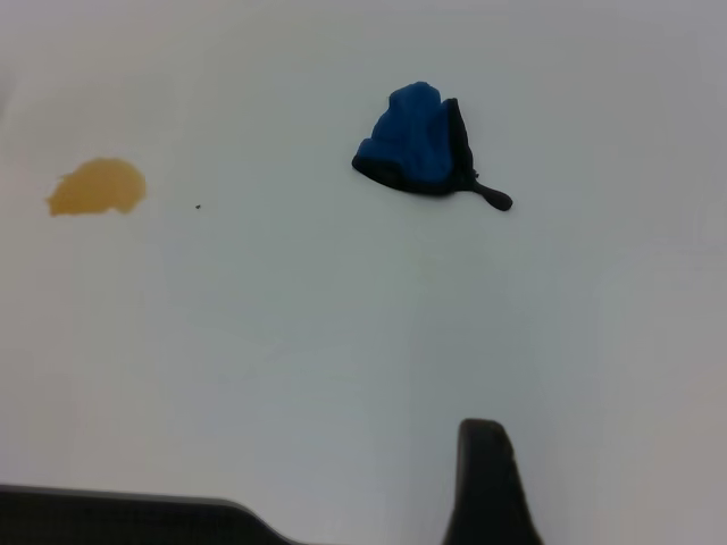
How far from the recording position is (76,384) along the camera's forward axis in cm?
51.1

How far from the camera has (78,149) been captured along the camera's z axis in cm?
63.7

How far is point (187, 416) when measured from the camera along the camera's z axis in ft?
1.62

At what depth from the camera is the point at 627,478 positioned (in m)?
0.46

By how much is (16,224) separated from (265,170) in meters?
0.21

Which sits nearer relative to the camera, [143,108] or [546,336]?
[546,336]

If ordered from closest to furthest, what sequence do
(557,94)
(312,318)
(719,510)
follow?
(719,510) → (312,318) → (557,94)

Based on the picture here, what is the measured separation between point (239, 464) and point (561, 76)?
46.8 cm

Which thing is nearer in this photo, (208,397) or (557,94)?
(208,397)

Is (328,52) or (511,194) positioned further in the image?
(328,52)

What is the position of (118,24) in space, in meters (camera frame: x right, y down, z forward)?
(-0.250, -0.267, 0.732)

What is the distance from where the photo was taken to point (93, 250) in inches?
22.65

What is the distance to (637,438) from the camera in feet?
1.55

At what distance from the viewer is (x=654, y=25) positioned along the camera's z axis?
0.71 meters

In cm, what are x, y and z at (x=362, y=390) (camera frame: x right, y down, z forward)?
(0.4, 8.1, 49.9)

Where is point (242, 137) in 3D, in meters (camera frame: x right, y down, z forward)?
(-0.106, -0.130, 0.639)

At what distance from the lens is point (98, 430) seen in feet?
1.61

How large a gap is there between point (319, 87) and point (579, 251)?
293 mm

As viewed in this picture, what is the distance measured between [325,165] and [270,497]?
29.4cm

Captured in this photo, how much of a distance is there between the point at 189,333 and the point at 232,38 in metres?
0.34

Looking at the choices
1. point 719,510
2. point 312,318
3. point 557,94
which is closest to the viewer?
point 719,510

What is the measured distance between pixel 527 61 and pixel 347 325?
1.121 ft

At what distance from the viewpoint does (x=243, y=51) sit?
0.70m
